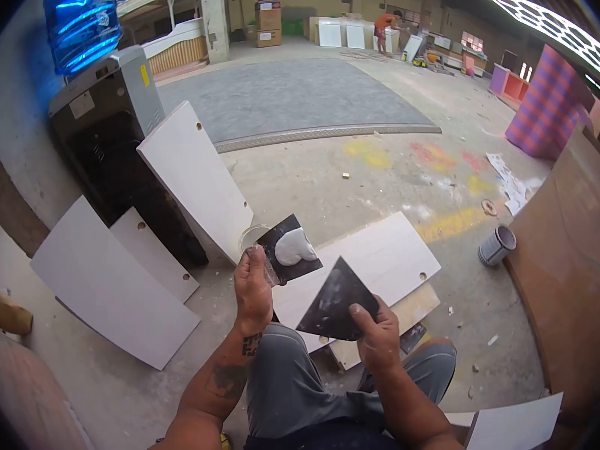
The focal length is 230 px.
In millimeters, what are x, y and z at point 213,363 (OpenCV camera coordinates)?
(-143, 227, 310)

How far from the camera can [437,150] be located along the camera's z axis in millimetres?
1595

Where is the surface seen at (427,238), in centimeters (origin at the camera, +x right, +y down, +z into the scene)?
(67.8, 7.3, 109.1)

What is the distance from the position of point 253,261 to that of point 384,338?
0.765ft

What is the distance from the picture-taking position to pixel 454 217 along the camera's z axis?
116.6 centimetres

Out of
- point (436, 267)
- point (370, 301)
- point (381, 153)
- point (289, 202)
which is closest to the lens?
point (370, 301)

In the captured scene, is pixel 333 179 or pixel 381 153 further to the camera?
pixel 381 153

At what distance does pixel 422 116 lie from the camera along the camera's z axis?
1927 mm

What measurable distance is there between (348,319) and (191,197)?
0.636m

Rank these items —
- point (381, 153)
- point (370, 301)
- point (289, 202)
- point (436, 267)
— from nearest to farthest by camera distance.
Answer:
1. point (370, 301)
2. point (436, 267)
3. point (289, 202)
4. point (381, 153)

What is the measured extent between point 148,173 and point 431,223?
4.447 ft

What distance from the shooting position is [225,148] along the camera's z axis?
5.115 feet

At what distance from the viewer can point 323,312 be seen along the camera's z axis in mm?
349

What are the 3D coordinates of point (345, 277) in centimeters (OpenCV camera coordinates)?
(6.8, 7.9, 34.1)

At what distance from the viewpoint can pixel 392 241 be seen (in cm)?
86.5

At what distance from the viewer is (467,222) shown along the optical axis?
113.4 centimetres

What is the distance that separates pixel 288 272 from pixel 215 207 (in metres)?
0.601

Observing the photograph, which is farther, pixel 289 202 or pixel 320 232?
pixel 289 202

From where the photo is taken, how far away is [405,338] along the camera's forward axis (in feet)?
2.585

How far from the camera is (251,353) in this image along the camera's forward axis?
33.0 centimetres

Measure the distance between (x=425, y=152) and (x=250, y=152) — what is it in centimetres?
133.5

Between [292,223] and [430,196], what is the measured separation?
124.4 cm
